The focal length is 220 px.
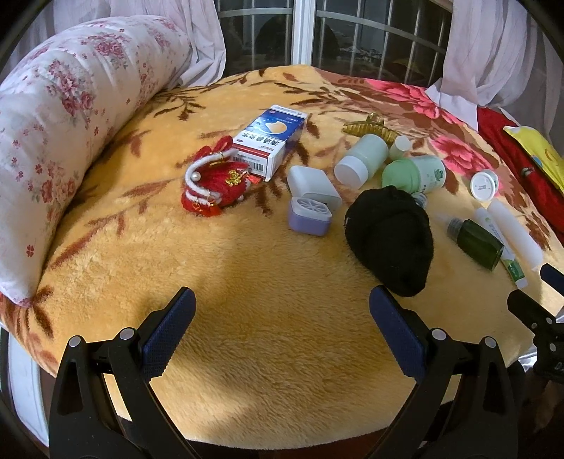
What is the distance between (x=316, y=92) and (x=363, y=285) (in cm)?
42.5

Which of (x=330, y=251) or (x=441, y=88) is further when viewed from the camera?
(x=441, y=88)

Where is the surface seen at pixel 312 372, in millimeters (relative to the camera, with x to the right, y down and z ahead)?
(16, 78, 100)

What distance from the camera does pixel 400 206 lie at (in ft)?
0.373

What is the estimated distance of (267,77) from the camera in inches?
17.51

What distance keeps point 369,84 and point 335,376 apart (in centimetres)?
66.2

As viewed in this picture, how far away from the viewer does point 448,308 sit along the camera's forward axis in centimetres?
11.4

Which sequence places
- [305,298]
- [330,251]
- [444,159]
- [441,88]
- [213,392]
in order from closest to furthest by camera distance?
[213,392] < [305,298] < [330,251] < [444,159] < [441,88]

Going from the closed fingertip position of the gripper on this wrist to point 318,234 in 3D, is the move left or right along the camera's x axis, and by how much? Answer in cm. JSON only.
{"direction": "right", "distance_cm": 2.7}

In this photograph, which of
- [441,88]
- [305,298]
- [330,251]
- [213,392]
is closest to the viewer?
[213,392]

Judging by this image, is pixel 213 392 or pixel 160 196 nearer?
pixel 213 392

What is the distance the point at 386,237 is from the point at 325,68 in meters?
0.718

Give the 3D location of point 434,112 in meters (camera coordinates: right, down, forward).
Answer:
(0.409, -0.317, 0.418)

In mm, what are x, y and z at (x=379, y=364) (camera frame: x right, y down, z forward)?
(56, 78, 99)

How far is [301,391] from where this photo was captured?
0.094 meters

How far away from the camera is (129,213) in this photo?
0.555ft

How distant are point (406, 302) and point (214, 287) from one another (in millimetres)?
126

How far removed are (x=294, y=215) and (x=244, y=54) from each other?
26.87 inches

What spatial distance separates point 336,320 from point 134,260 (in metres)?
0.146

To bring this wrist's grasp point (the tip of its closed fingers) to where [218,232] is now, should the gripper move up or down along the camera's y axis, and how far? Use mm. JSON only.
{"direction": "up", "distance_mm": 33}

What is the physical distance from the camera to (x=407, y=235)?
0.104 m

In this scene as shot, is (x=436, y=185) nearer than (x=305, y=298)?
No

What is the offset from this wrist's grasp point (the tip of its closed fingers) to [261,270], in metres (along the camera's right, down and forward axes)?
(-0.014, -0.008, 0.010)

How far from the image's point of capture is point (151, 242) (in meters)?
0.147

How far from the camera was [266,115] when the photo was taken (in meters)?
0.238

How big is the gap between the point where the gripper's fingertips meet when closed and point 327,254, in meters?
0.041

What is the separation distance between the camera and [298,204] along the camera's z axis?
0.166m
